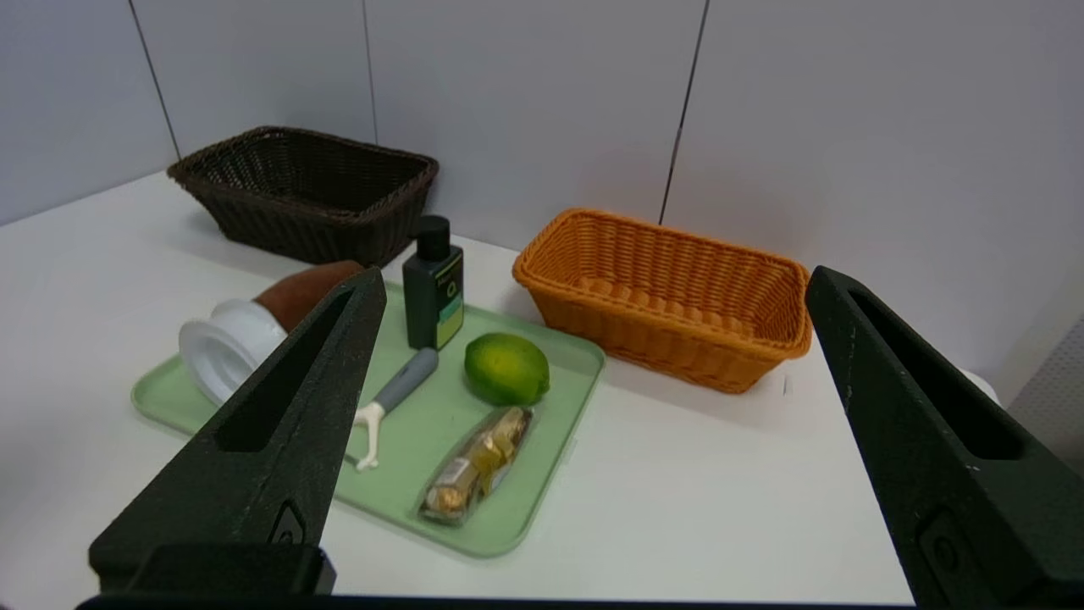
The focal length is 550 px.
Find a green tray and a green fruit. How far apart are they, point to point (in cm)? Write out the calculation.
Green tray: at (438, 413), depth: about 50.2 cm
Green fruit: at (506, 363), depth: about 47.8 cm
Difference in the image plane: about 8.0 cm
Depth difference = 50.2 - 47.8 = 2.4 cm
Straight-line distance = sqrt(difference in the image plane^2 + depth difference^2) = sqrt(8.0^2 + 2.4^2) = 8.4 cm
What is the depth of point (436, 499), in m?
0.388
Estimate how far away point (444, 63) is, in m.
0.657
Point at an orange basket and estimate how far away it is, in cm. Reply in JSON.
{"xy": [687, 303], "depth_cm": 67.2}
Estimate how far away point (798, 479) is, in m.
0.476
